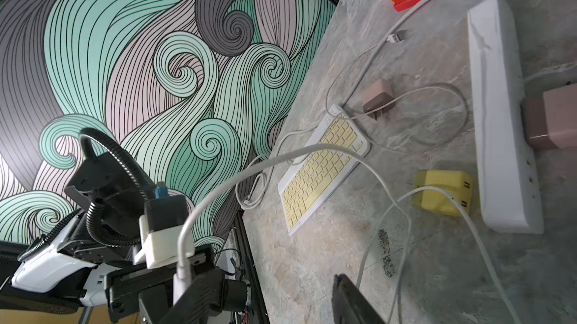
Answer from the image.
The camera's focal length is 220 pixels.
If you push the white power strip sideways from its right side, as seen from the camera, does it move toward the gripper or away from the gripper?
toward the gripper
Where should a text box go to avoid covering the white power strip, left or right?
left
